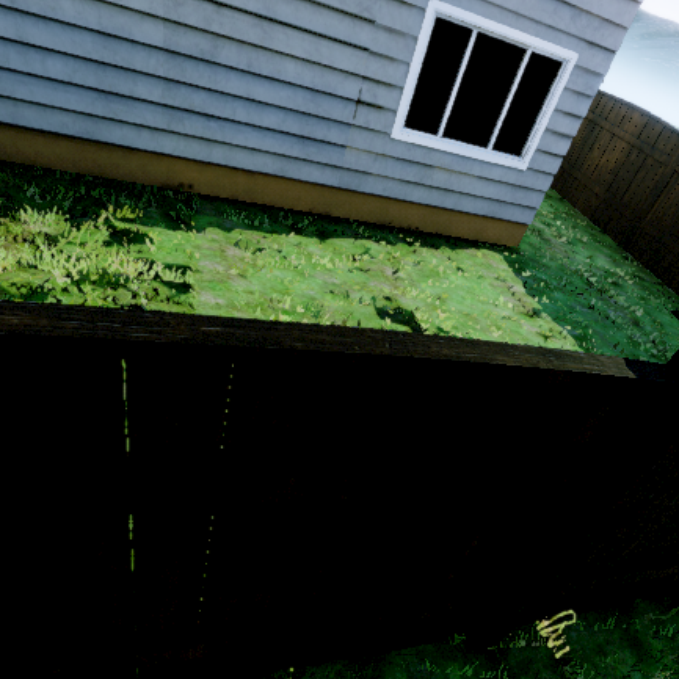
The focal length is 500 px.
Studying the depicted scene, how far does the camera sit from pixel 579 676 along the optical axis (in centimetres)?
258

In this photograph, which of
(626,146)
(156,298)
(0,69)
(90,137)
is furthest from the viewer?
(626,146)

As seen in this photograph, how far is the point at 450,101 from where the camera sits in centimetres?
614

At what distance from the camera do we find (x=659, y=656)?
282 cm

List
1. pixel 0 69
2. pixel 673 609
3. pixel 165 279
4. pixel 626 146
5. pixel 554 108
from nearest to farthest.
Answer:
pixel 673 609
pixel 165 279
pixel 0 69
pixel 554 108
pixel 626 146

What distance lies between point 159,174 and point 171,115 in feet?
2.21

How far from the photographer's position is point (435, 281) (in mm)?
6151

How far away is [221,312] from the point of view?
15.1 feet

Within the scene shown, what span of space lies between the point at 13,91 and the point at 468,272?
16.9ft

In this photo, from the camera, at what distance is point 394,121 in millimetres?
6142

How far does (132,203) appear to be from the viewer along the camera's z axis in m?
5.74

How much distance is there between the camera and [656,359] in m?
5.98

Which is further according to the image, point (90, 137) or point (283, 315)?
point (90, 137)

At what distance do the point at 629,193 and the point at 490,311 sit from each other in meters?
5.48

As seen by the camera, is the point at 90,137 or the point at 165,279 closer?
the point at 165,279

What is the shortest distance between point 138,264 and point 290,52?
2722 millimetres

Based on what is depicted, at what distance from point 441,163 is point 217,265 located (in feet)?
10.6

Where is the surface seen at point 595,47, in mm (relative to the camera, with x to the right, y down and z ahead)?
(3079, -3456, 6031)

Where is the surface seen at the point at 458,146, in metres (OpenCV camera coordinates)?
(1.55, -2.42, 6.48)

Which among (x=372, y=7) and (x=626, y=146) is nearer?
(x=372, y=7)

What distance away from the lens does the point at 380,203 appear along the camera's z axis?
6.77m

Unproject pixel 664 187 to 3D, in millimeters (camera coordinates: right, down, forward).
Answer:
(5693, -2638, 8486)

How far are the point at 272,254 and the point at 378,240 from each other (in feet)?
5.73
